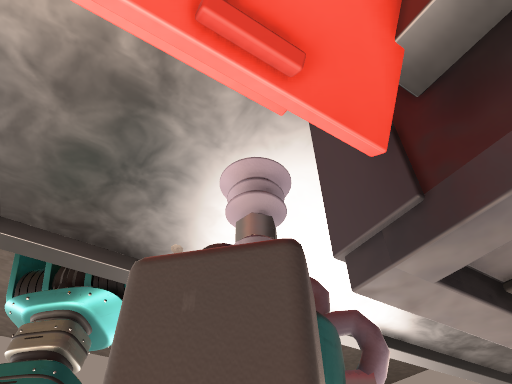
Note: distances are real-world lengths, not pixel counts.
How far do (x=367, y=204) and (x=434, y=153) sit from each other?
0.158ft

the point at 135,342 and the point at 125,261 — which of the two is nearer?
the point at 135,342

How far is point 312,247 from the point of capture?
58.0 cm

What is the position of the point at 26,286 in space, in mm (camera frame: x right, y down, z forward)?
(-466, 192, 792)

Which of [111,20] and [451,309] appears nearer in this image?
[451,309]

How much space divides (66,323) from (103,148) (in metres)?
0.406

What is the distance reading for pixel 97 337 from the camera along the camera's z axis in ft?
2.500

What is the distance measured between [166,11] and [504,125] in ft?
0.528

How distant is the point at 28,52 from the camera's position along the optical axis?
35.5cm

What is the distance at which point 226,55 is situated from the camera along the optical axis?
0.538 feet

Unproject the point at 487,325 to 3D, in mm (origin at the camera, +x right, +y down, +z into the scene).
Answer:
(157, 91, 265)

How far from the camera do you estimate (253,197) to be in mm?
119

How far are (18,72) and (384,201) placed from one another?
0.352 m

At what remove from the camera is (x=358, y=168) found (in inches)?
10.26

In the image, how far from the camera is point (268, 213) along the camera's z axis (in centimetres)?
12.2

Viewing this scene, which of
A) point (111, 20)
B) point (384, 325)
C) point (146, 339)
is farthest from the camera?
point (384, 325)

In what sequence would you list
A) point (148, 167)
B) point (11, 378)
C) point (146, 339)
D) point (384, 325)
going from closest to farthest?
point (146, 339) → point (148, 167) → point (11, 378) → point (384, 325)

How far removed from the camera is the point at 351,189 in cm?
25.9

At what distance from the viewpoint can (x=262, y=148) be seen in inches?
17.37

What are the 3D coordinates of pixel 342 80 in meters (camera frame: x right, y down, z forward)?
(0.043, -0.056, 0.194)

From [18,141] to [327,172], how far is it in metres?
0.345

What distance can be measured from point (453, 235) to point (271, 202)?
118mm

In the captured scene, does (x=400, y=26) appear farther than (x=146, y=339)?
Yes
